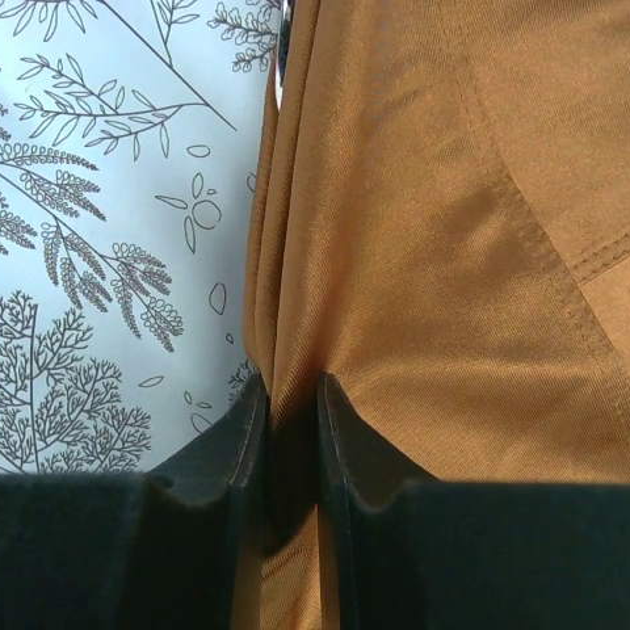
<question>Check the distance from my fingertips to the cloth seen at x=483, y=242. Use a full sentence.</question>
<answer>From the fingertips, the distance to the cloth seen at x=483, y=242 comes to 69 mm.</answer>
